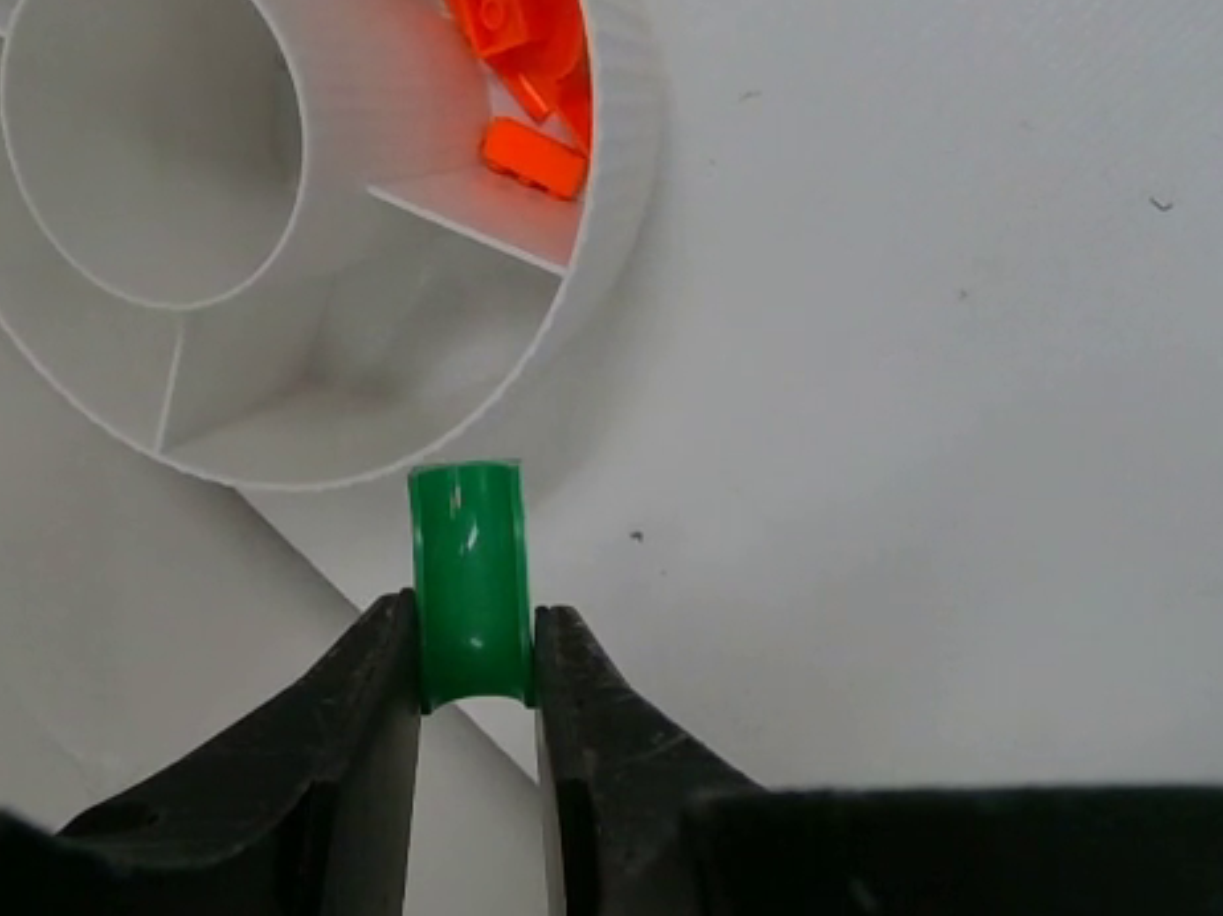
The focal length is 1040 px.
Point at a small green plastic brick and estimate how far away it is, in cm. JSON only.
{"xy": [469, 512], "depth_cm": 14.8}
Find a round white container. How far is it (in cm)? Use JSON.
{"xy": [205, 99], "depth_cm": 23.2}
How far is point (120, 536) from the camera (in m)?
0.311
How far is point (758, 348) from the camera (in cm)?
27.5
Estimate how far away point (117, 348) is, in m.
0.240
